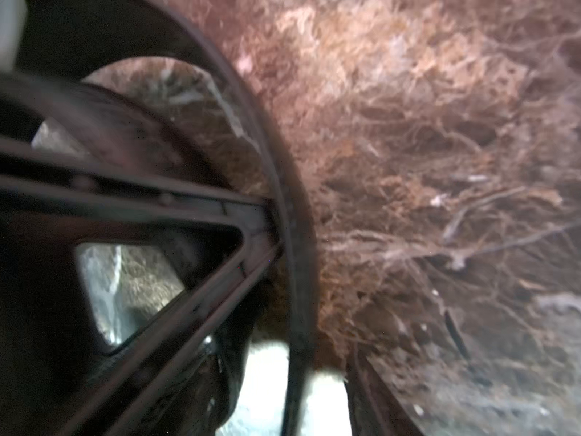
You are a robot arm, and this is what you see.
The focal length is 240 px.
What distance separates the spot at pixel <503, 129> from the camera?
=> 81 millimetres
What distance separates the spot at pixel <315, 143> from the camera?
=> 98 millimetres
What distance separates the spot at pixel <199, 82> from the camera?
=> 112 millimetres
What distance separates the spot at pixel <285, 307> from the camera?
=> 105 millimetres
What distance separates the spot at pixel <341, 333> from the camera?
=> 99 millimetres
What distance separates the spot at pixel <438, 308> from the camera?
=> 88 millimetres
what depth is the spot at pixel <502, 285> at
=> 83 millimetres
